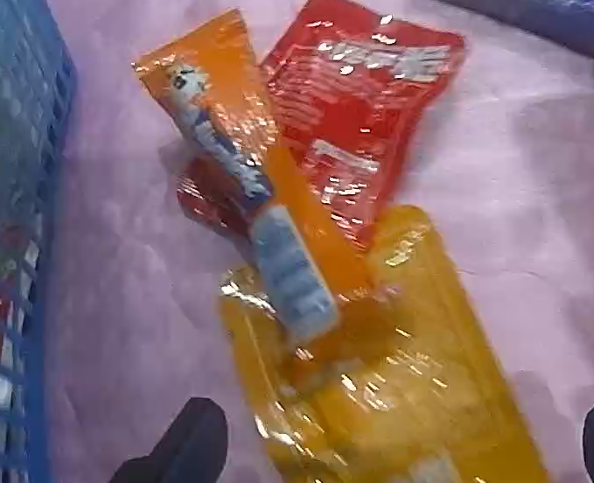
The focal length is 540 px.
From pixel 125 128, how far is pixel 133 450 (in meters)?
0.103

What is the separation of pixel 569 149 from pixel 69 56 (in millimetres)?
183

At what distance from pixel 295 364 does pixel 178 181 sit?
0.221 ft

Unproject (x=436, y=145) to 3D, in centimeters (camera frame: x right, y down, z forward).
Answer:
(4.0, -2.8, 15.0)

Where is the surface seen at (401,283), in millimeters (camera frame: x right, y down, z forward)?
(26, 11, 131)

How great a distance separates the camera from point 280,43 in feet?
0.540

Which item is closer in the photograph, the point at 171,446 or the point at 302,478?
the point at 171,446

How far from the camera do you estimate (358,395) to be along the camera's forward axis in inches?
4.73

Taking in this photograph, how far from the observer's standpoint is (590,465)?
0.093 m

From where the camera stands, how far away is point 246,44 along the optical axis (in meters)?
0.148

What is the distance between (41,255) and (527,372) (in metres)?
0.144

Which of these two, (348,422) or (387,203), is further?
(387,203)

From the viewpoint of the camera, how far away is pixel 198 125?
13.3 cm

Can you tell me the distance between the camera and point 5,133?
13.7cm

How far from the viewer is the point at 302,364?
12.5 centimetres

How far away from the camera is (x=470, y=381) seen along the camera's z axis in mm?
118

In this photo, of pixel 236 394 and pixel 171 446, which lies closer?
pixel 171 446

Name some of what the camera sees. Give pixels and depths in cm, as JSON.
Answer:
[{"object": "red pouch", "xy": [350, 108], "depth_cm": 15.2}, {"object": "yellow pouch", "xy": [394, 416], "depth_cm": 11.7}, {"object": "orange stick pack", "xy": [247, 168], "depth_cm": 12.5}]
